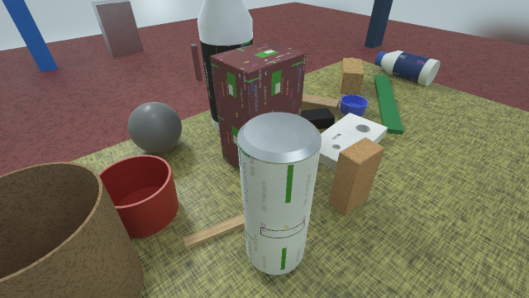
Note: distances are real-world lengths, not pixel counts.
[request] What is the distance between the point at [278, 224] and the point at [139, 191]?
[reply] 19 centimeters
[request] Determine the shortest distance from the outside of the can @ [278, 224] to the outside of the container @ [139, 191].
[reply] 8 centimeters
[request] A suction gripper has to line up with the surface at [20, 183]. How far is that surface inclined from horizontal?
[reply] 89 degrees
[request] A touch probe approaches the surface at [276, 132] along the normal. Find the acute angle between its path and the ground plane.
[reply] 90 degrees
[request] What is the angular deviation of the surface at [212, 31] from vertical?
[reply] 0 degrees
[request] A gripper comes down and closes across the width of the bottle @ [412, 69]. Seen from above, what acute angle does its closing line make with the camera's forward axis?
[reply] 49 degrees
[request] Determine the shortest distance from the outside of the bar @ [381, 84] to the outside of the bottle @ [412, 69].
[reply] 1 centimeter
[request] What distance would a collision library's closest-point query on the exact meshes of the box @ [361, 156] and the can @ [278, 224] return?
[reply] 6 centimeters
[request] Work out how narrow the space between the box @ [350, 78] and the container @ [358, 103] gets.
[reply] 4 centimeters
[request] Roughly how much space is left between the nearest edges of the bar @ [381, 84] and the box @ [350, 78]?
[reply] 3 centimeters
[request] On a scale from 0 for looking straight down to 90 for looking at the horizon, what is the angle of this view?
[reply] 52 degrees
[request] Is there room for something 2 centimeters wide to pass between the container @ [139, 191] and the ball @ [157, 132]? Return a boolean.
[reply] true
